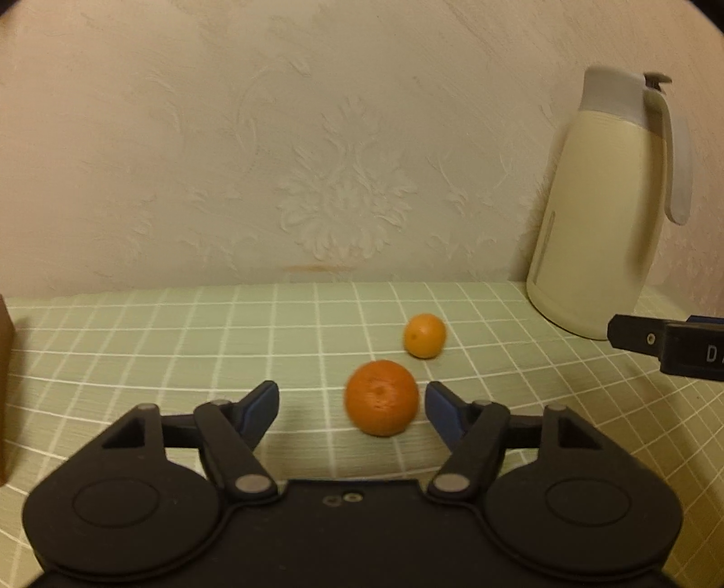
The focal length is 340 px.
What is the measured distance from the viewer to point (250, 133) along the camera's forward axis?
269 millimetres

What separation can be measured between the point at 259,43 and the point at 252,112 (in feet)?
0.229

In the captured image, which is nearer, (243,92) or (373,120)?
(243,92)

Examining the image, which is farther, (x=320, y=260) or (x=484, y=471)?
(x=320, y=260)

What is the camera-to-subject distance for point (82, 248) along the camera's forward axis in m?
0.286

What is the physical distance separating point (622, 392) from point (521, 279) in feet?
0.699

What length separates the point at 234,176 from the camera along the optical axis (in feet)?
0.945

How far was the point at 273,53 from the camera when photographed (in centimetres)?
23.1

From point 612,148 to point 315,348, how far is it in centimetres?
30.5

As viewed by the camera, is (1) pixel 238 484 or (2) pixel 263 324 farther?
(2) pixel 263 324

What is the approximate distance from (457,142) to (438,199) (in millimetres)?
65

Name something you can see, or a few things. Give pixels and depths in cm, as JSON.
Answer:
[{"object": "large orange", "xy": [381, 398], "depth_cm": 17.3}, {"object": "green checked tablecloth", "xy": [136, 353], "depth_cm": 22.4}]

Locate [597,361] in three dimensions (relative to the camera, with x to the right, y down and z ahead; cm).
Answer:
(22.6, 5.0, 25.2)

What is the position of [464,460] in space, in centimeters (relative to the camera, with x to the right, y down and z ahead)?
(2.5, 3.5, 6.9)

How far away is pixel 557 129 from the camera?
29.8 cm

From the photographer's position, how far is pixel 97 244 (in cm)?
28.9

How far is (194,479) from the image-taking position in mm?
57

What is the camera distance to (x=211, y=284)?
0.340 m
